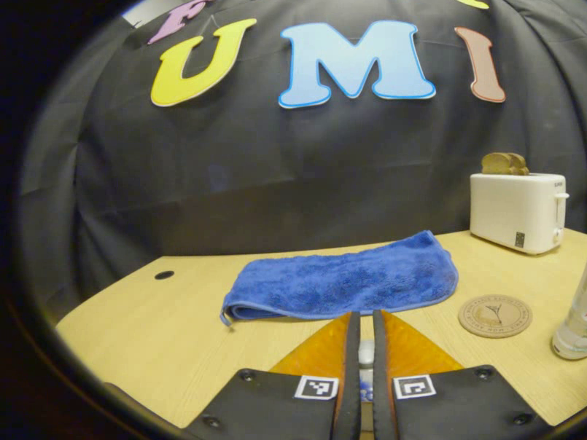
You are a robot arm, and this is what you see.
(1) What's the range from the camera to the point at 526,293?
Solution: 0.19 metres or so.
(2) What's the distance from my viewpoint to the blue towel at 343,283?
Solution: Depth: 0.34 metres.
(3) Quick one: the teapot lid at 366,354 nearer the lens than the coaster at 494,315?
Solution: yes
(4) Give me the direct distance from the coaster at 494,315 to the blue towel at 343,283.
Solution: approx 0.22 metres
